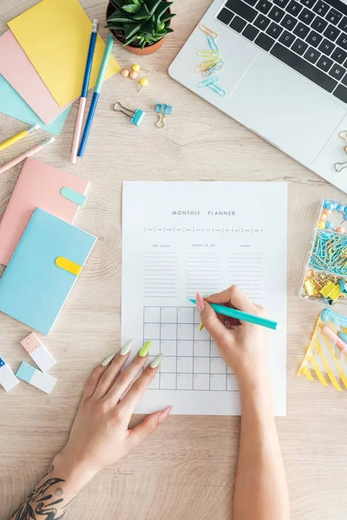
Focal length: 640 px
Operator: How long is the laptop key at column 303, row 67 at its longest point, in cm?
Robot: Maybe 9.0 cm.
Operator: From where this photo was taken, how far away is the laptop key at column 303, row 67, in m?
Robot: Depth: 0.780 m.
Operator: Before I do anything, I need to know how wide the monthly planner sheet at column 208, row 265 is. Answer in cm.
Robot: I'd put it at 20.5 cm.
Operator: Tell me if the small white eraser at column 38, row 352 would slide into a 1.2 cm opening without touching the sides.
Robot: No
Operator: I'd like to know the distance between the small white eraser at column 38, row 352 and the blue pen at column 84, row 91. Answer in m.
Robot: It's about 0.333 m.
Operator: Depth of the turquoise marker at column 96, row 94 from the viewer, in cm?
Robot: Close to 80.1 cm.
